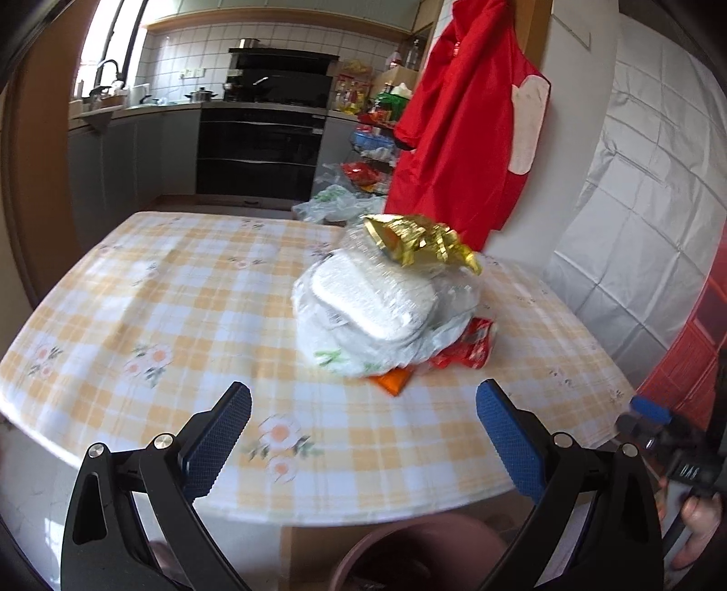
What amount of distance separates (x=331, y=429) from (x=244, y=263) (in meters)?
0.322

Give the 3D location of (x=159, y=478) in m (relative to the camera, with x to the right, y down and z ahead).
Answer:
(-0.051, 0.044, 0.046)

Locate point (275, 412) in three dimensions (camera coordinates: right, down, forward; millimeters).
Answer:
(-87, 111, 258)

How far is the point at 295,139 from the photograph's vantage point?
65.57 inches

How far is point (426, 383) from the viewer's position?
337 mm

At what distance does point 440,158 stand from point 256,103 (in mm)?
1583

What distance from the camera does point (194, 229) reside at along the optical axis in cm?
50.9

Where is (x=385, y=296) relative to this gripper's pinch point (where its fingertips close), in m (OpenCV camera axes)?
(0.024, -0.041, 0.152)

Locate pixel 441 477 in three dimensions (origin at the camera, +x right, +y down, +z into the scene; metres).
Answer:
(0.081, 0.178, 0.237)

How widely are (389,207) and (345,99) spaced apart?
131.3 cm

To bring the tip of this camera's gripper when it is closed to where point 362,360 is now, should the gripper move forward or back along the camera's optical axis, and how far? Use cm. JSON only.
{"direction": "forward", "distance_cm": 14.6}

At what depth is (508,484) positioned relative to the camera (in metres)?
0.236

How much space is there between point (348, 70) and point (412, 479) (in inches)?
101.17

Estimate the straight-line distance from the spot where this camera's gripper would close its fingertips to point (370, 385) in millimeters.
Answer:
195

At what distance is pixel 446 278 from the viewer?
28.6 cm

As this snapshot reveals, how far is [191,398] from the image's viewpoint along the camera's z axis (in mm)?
238

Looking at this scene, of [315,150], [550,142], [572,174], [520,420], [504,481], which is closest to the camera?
[520,420]

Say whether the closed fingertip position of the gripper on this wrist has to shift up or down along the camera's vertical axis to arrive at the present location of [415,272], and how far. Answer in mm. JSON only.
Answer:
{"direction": "up", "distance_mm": 65}

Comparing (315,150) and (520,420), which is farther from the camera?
(315,150)

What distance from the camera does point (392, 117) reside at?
1.193 meters

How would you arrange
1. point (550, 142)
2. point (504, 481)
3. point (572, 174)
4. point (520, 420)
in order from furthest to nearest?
point (572, 174) > point (550, 142) > point (504, 481) > point (520, 420)

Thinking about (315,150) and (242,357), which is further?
(315,150)

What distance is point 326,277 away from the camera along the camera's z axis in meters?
0.330

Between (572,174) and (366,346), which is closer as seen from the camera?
(366,346)

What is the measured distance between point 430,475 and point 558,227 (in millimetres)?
878

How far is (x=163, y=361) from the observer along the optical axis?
0.260m

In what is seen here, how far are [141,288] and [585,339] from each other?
93.7cm
